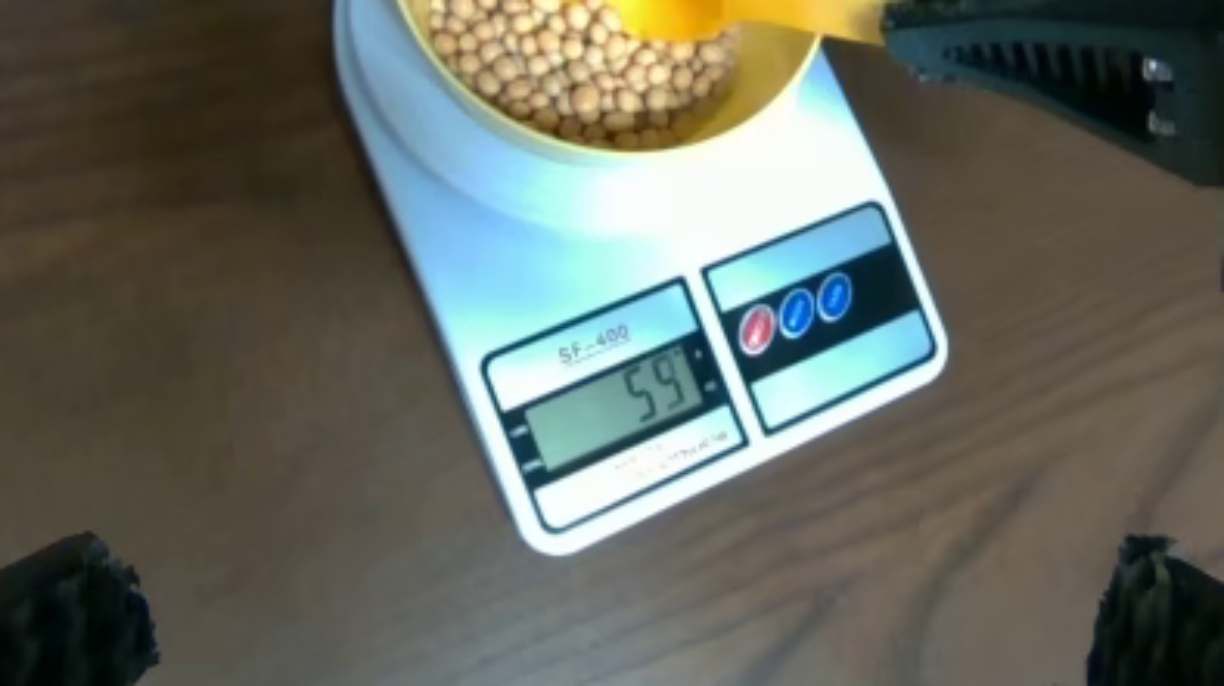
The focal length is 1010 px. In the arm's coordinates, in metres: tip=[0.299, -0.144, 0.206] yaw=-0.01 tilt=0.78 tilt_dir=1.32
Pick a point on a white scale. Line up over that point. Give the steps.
White scale: pixel (688, 315)
Going straight down, the gripper lands at: (456, 579)
Offset right in the image ≈ 0.064 m
Offset up in the image ≈ 0.078 m
Image right, in the arm's axes = (cos(yaw), sin(yaw)) = (cos(-0.01), sin(-0.01)) = (1.000, -0.010)
Image up, in the arm's axes = (-sin(yaw), cos(yaw)) = (0.010, 1.000)
Move = offset right * image right + offset up * image up = 0.064 * (1.000, -0.010) + 0.078 * (0.010, 1.000) = (0.065, 0.077) m
New position = tip + move = (0.299, -0.144) + (0.065, 0.077) = (0.364, -0.067) m
Length of the move = sqrt(0.065^2 + 0.077^2) = 0.101 m
Already lined up (within 0.02 m)? 0.101 >= 0.02, so no
